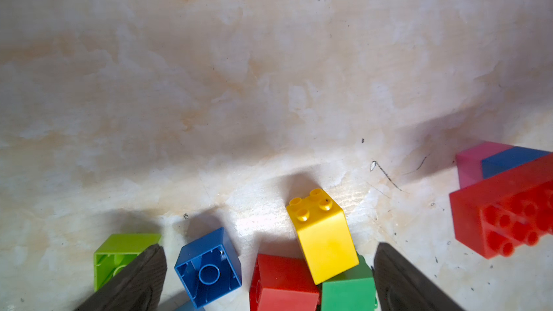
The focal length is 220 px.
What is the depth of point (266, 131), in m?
0.15
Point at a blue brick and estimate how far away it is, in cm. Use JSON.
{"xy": [207, 267], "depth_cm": 14.3}
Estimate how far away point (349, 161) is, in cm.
16.7
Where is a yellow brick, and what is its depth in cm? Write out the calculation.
Pixel: (317, 215)
Endpoints: (300, 242), (347, 224)
Size in pixels = √((347 − 300)² + (242 − 224)²) = 50 px
Actual size ≈ 3.1 cm
Depth = focal length × actual size / size in pixels = 220 × 3.1 / 50 = 13.6 cm
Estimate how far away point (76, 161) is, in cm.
14.0
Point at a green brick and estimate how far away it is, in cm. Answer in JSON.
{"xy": [347, 305], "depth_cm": 14.5}
